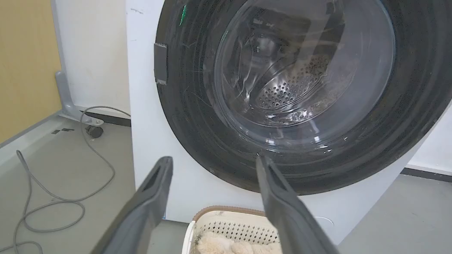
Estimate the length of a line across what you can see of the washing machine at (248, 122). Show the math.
Physical size: about 56.7 cm
Opposite edges: (132, 122), (436, 122)
Apparent size = 436 - 132 = 304 px
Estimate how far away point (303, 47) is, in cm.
40.3
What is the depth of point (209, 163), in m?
0.443
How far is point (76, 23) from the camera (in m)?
0.830
